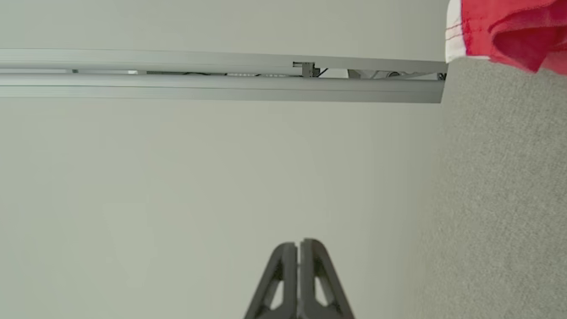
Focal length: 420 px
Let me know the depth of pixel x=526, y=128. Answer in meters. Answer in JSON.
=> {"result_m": 0.24}
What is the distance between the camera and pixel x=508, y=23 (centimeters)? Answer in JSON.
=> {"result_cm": 13}
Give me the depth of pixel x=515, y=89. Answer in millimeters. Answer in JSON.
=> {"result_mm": 254}
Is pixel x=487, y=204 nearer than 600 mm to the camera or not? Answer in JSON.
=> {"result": true}
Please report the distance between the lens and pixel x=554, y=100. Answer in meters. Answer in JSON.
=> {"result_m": 0.21}
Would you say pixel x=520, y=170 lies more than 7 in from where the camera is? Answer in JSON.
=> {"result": true}
